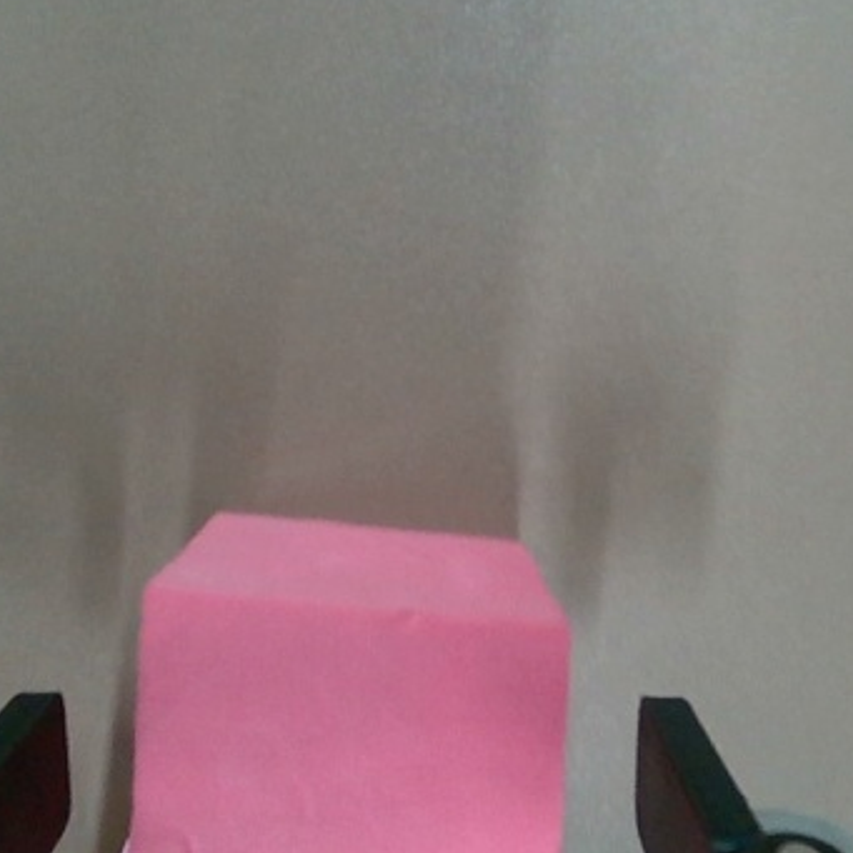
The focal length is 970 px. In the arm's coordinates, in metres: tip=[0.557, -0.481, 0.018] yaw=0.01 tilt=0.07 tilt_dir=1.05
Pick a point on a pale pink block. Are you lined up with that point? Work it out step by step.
Pale pink block: pixel (351, 756)
Going straight down, the gripper lands at: (352, 752)
Offset right in the image ≈ 0.002 m
Offset up in the image ≈ 0.016 m
Image right, in the arm's axes = (cos(yaw), sin(yaw)) = (cos(0.01), sin(0.01)) = (1.000, 0.010)
Image up, in the arm's axes = (-sin(yaw), cos(yaw)) = (-0.010, 1.000)
Move = offset right × image right + offset up × image up = 0.002 × (1.000, 0.010) + 0.016 × (-0.010, 1.000) = (0.002, 0.016) m
Goal = tip + move = (0.557, -0.481) + (0.002, 0.016) = (0.559, -0.465) m
Length of the move = √(0.002² + 0.016²) = 0.016 m
Lined up (within 0.02 m)? 0.016 < 0.02, so yes
